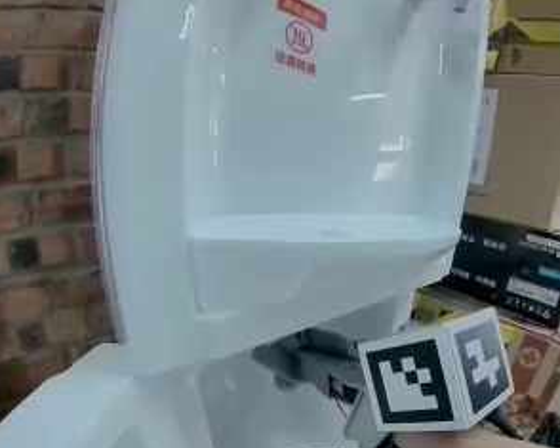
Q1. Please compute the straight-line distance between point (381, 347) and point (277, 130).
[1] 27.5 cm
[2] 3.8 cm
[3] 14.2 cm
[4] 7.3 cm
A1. [3]

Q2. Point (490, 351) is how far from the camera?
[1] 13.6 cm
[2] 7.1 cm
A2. [1]

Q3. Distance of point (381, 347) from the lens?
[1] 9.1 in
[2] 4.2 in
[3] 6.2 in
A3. [3]

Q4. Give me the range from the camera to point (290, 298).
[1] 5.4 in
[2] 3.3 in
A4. [1]

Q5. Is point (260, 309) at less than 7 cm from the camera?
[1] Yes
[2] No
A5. [2]

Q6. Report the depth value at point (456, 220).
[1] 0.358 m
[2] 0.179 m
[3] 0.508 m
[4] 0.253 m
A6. [4]

